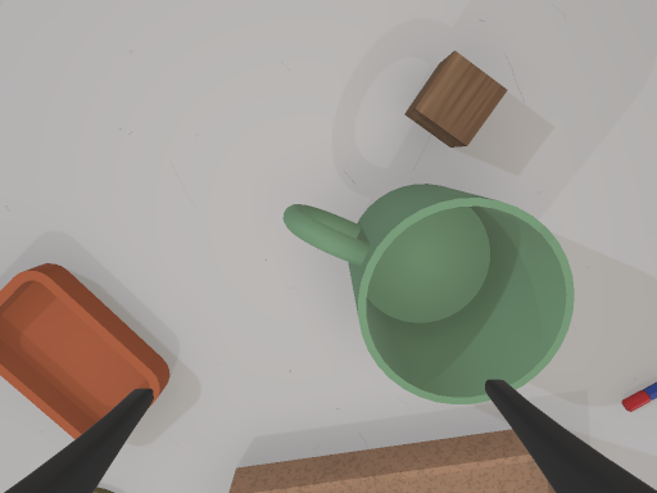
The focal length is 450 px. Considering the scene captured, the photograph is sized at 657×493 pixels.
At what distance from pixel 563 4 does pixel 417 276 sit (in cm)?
15.5

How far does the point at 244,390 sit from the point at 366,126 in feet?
0.544

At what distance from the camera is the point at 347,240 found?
17.5 centimetres

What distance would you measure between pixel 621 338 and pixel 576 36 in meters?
0.167

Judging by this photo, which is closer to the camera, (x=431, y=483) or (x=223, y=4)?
(x=223, y=4)

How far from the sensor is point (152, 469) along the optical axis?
27.7 centimetres

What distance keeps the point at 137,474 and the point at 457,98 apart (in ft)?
0.919

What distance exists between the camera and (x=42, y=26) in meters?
0.228

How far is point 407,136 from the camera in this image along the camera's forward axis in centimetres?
23.9

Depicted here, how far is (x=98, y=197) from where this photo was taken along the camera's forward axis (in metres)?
0.245

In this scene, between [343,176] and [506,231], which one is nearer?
[506,231]

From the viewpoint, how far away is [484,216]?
228 millimetres

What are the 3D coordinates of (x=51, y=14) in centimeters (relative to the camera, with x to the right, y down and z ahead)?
(-13.8, -11.6, 22.7)

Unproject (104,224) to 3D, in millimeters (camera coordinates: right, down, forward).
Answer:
(-122, -12, 248)

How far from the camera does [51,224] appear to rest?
0.248 metres

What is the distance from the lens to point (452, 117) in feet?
0.681

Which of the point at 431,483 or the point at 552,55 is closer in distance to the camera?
the point at 552,55
